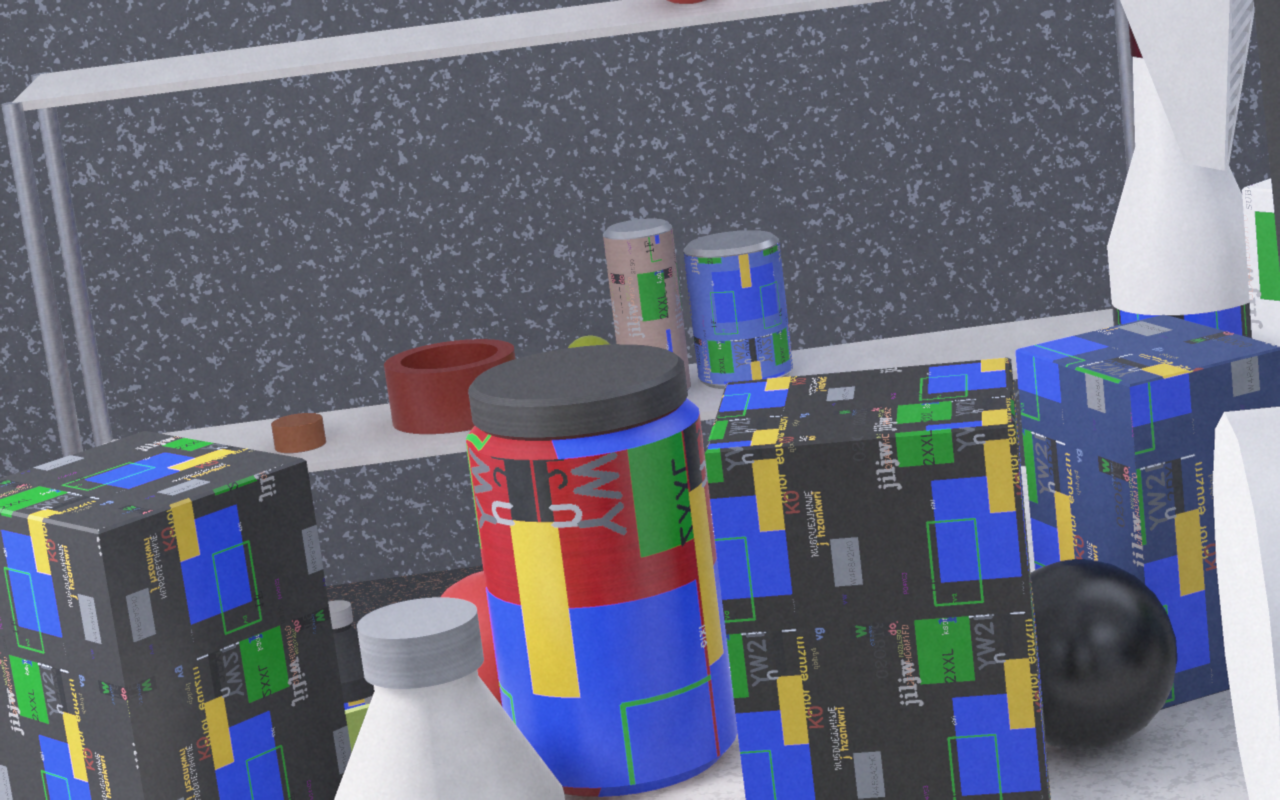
Operator: Distance of the spot at column 441, row 586 from the lens? Tell me briefly.
Robot: Approximately 150.4 inches.
Operator: Farther one, the ball at column 1099, row 653 or the spot at column 918, row 234? Answer in a sentence.
Robot: The spot at column 918, row 234 is farther.
Operator: So how far away from us is the jar at column 602, row 566 in this picture? Tell me briefly.
Robot: 39.8 inches.
Operator: i need the depth for the spot at column 1112, row 469
Answer in a sentence.
Robot: That's 41.2 inches.
